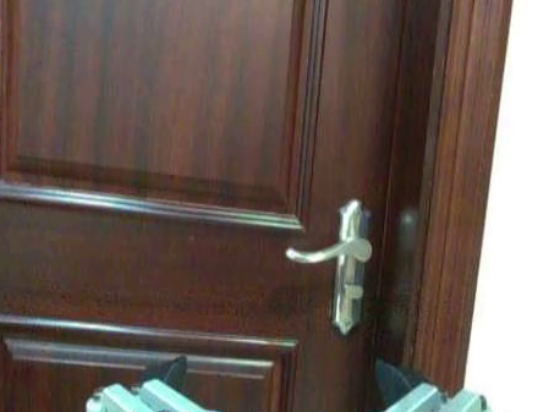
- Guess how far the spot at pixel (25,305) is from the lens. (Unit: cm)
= 52.7
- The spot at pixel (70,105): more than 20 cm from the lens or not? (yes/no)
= Yes
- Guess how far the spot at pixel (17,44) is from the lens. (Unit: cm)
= 51.2
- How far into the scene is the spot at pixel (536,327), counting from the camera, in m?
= 0.513
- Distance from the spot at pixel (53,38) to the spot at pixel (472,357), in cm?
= 62.3
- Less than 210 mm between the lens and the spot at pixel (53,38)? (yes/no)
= No
